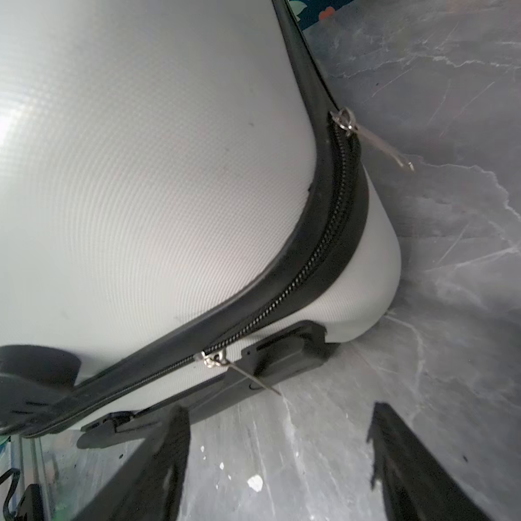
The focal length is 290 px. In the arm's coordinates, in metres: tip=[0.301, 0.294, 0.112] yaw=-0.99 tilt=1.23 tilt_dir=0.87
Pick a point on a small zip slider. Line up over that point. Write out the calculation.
Small zip slider: pixel (343, 118)
Going straight down, the gripper lands at: (391, 447)
Error right in the image ≈ 0.050 m, after correcting for the viewing angle (in raw pixels, the point is left of the landing spot)
Error up in the image ≈ 0.096 m
Image right, in the arm's axes = (cos(yaw), sin(yaw)) = (cos(-0.99), sin(-0.99)) = (0.549, -0.836)
Image up, in the arm's axes = (-sin(yaw), cos(yaw)) = (0.836, 0.549)
Move = error right · image right + error up · image up = 0.050 · (0.549, -0.836) + 0.096 · (0.836, 0.549) = (0.108, 0.011) m
Target = tip + move = (0.301, 0.294) + (0.108, 0.011) = (0.409, 0.305) m
Distance to move = √(0.108² + 0.011²) = 0.109 m
Already lined up (within 0.02 m)? 0.109 ≥ 0.02, so no
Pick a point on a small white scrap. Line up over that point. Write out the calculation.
Small white scrap: pixel (256, 483)
Going straight down, the gripper lands at: (391, 447)
Error right in the image ≈ -0.096 m
Error up in the image ≈ -0.012 m
Image right, in the arm's axes = (cos(yaw), sin(yaw)) = (cos(-0.99), sin(-0.99)) = (0.549, -0.836)
Image up, in the arm's axes = (-sin(yaw), cos(yaw)) = (0.836, 0.549)
Move = error right · image right + error up · image up = -0.096 · (0.549, -0.836) + (-0.012) · (0.836, 0.549) = (-0.063, 0.074) m
Target = tip + move = (0.301, 0.294) + (-0.063, 0.074) = (0.238, 0.368) m
Distance to move = √((-0.063)² + 0.074²) = 0.097 m
Already lined up (within 0.02 m)? 0.097 ≥ 0.02, so no
